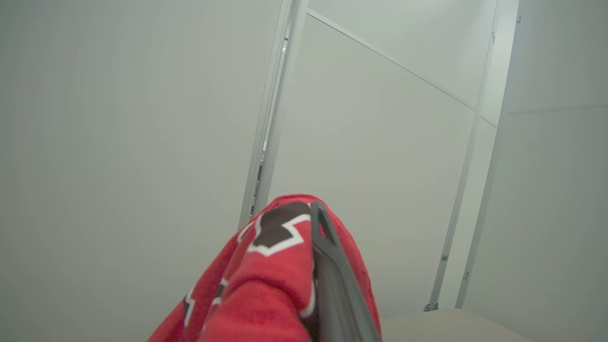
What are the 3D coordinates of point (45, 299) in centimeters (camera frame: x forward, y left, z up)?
(50.1, 57.9, -29.2)

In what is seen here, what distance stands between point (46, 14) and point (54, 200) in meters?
0.38

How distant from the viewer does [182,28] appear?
571 mm

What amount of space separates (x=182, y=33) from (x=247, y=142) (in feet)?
1.02

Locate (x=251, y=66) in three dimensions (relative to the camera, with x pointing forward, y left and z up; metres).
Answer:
(0.669, 0.143, 0.293)

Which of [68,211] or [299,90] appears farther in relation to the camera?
[299,90]

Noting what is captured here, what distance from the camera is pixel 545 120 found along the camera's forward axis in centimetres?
74.1

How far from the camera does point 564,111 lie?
0.71m

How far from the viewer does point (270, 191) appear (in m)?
0.74

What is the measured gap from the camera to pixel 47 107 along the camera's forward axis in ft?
1.54

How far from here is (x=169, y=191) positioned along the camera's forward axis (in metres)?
0.61

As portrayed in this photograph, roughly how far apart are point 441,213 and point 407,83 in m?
0.60

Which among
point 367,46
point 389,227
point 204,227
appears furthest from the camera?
point 389,227

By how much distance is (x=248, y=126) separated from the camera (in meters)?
0.69

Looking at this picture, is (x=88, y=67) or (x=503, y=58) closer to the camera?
(x=88, y=67)

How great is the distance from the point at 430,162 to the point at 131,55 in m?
1.07

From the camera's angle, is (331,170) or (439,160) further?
(439,160)

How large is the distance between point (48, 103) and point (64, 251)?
0.32 metres

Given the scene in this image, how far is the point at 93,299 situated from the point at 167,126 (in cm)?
45.4

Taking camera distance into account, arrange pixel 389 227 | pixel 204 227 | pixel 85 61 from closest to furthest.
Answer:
pixel 85 61 < pixel 204 227 < pixel 389 227

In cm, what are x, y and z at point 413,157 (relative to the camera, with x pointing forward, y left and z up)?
(97.1, -46.2, 5.1)

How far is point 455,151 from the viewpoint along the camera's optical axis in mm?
1051

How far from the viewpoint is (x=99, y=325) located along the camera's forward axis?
22.08 inches
